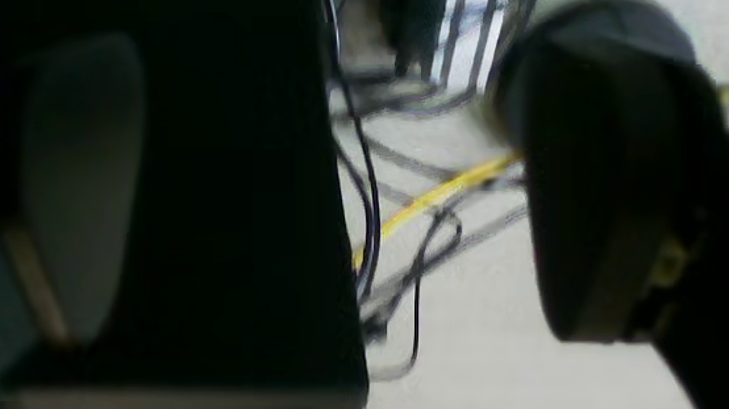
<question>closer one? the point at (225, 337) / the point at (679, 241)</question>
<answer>point at (679, 241)</answer>
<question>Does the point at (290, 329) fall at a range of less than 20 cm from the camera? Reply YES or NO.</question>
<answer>NO</answer>
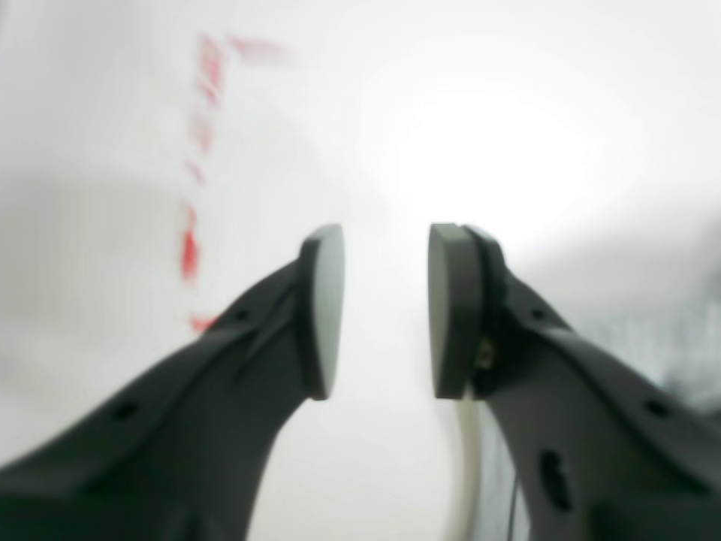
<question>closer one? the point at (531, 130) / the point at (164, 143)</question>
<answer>point at (531, 130)</answer>
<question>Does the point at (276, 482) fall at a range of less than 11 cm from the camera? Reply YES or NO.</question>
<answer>NO</answer>
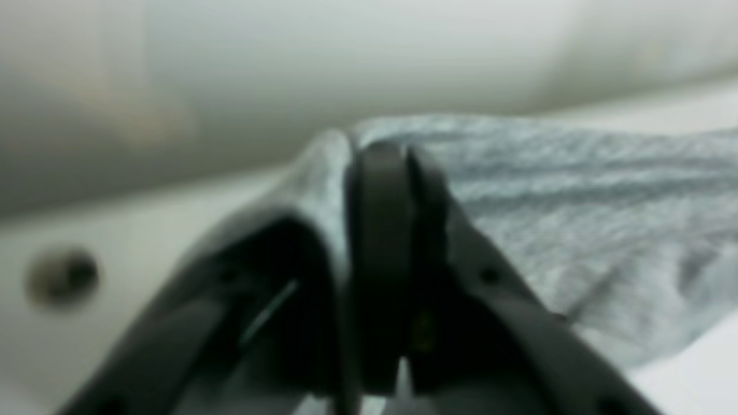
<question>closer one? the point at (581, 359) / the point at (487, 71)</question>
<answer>point at (581, 359)</answer>
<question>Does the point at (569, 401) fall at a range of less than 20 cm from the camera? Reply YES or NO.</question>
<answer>YES</answer>
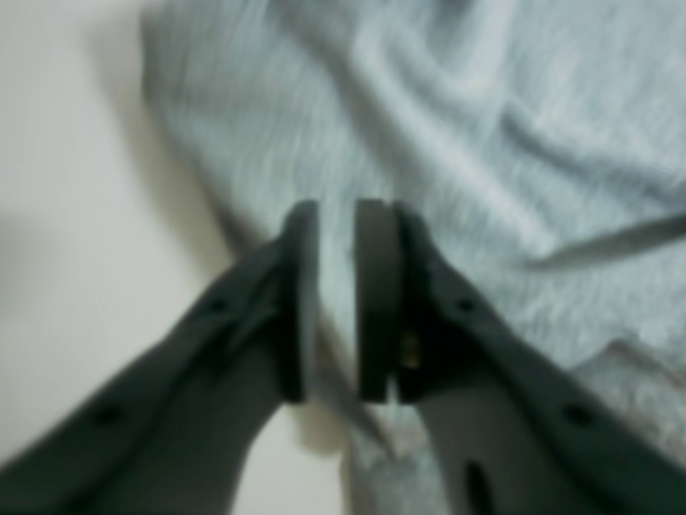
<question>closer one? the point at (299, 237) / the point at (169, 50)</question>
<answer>point at (299, 237)</answer>
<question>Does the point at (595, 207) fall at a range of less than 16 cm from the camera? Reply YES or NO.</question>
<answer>NO</answer>
